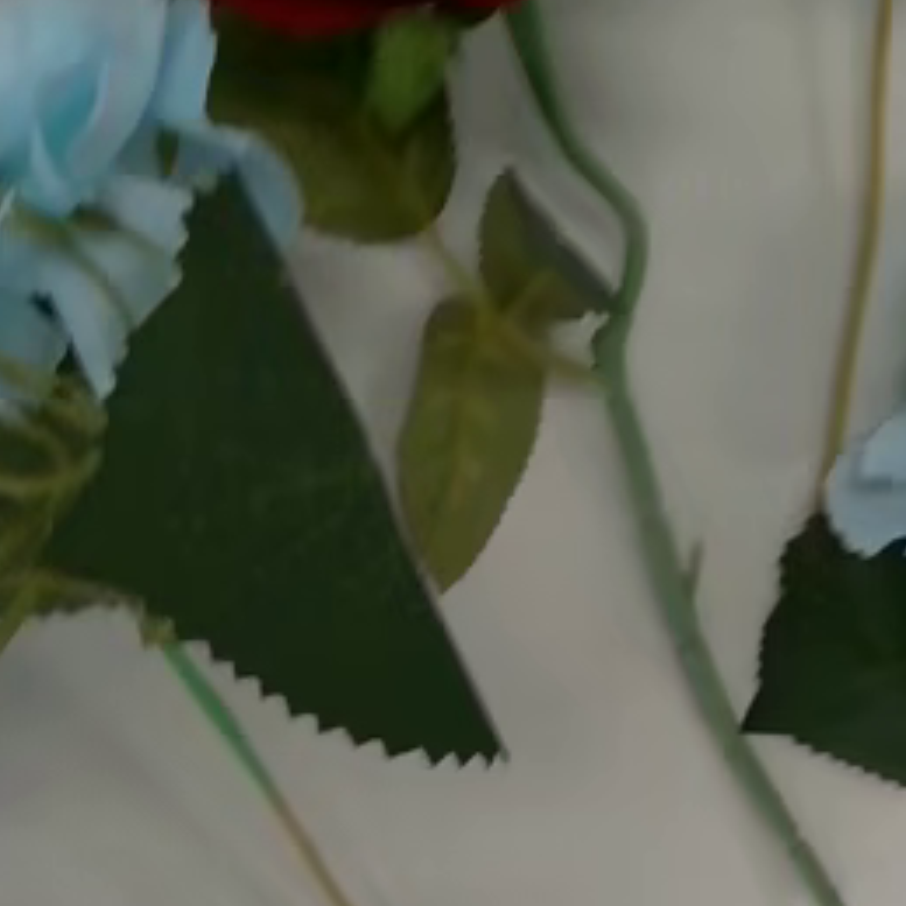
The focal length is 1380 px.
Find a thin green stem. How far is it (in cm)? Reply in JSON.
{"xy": [666, 575], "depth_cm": 30.3}
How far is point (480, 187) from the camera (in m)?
0.266
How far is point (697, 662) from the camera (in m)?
0.313
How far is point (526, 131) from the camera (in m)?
0.267
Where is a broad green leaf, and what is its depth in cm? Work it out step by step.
Position in the image: (473, 411)
Opposite edges: (434, 576), (496, 318)
Size in pixels = √((496 − 434)² + (576 − 318)²) = 265 px
Real size ≈ 5.5 cm
Distance = focal length × real size ÷ size in pixels = 1380 × 5.5 ÷ 265 = 28.6 cm
